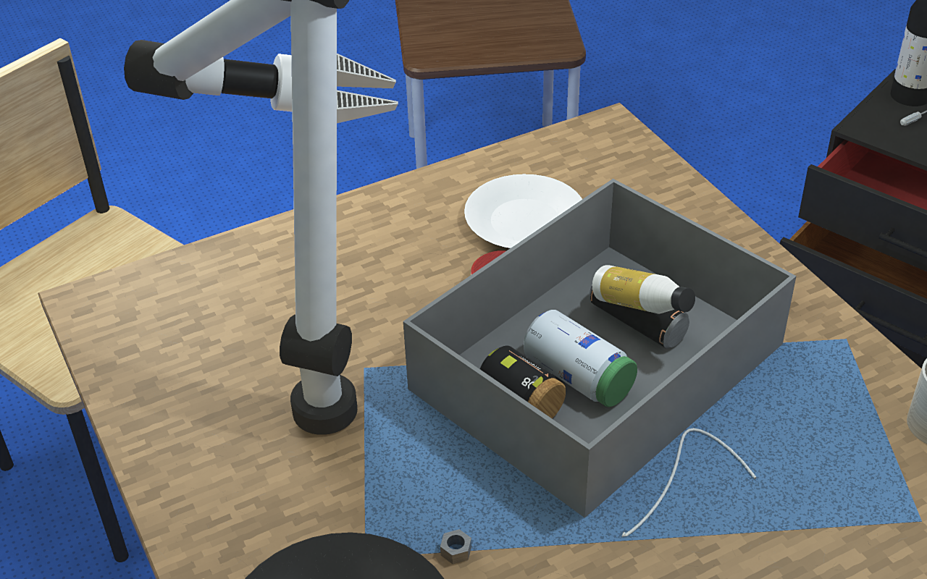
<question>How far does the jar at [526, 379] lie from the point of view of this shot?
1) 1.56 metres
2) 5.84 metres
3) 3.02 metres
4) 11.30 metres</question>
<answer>1</answer>
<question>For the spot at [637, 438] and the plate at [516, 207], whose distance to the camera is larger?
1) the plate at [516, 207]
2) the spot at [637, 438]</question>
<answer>1</answer>
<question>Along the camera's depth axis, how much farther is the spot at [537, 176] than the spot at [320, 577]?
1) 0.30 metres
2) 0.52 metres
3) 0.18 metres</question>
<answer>2</answer>
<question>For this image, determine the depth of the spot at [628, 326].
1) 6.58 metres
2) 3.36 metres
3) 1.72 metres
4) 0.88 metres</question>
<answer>3</answer>
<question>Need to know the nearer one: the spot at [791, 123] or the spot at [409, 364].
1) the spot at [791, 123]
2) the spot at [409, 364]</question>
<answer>2</answer>
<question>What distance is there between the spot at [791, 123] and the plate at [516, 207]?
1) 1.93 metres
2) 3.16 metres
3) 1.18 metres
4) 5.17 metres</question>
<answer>1</answer>
